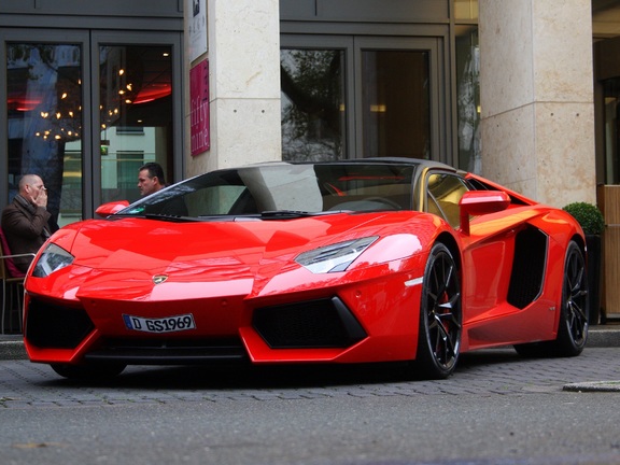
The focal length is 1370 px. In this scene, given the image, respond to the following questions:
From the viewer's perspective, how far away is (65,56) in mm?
14761

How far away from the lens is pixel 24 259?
12332mm

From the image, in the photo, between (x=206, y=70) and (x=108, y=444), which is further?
(x=206, y=70)

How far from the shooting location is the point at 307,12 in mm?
15610

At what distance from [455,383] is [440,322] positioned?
1.24 feet

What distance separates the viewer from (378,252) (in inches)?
269

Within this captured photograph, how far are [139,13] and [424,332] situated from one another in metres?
8.74

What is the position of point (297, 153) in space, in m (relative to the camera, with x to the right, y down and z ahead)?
(-0.14, -0.90, 15.62)

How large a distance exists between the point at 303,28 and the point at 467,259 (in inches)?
319

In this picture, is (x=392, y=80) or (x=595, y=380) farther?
(x=392, y=80)

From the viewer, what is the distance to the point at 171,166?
49.8 ft

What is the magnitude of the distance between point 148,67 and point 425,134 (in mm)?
3397

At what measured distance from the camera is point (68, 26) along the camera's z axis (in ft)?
48.1

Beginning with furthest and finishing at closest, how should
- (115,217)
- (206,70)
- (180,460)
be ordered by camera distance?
(206,70) → (115,217) → (180,460)

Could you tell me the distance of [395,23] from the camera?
15.9 meters

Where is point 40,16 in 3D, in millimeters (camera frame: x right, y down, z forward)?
(-2874, -2301, 14595)

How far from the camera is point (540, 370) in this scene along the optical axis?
8.36 m

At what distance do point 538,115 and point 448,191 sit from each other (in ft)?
17.5

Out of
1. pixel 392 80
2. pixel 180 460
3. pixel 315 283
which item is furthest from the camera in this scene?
pixel 392 80

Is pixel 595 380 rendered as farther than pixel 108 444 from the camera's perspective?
Yes

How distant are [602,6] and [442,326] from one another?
36.3 feet

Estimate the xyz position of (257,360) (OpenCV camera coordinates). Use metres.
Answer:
(-0.25, 0.62, 6.67)

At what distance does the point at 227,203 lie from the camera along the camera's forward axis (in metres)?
7.93
